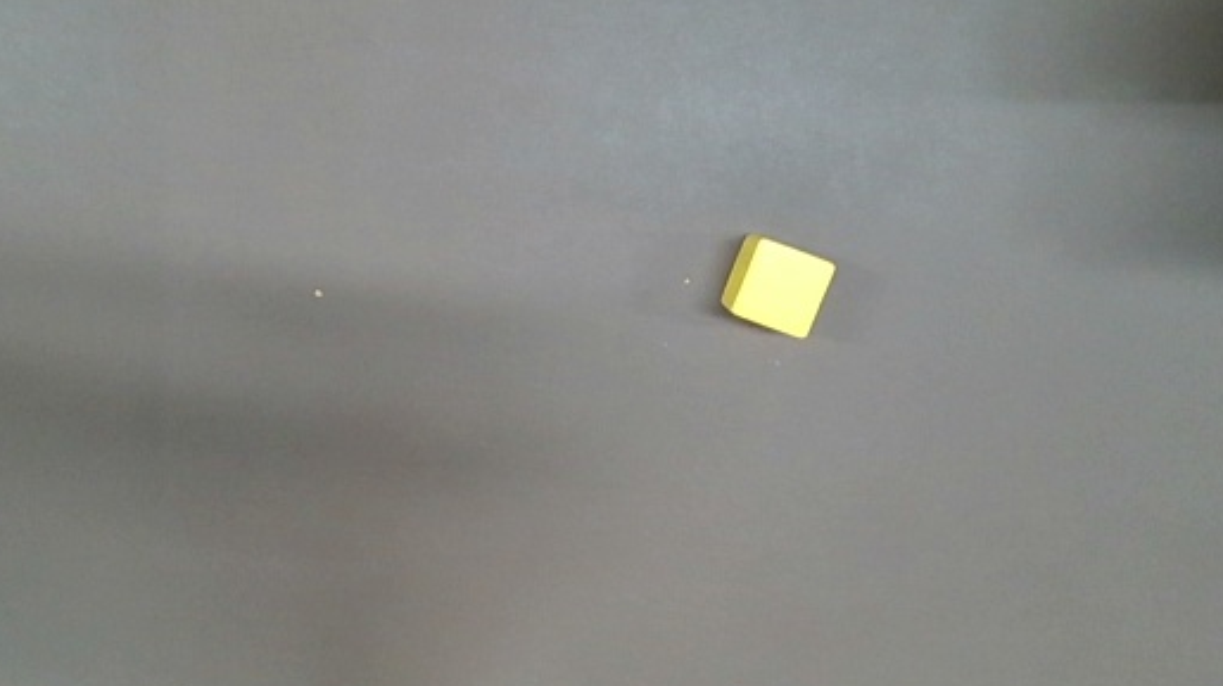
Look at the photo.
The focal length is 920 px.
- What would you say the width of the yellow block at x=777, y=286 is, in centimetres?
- 5.8 centimetres
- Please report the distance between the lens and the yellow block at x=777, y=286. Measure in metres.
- 0.561 metres
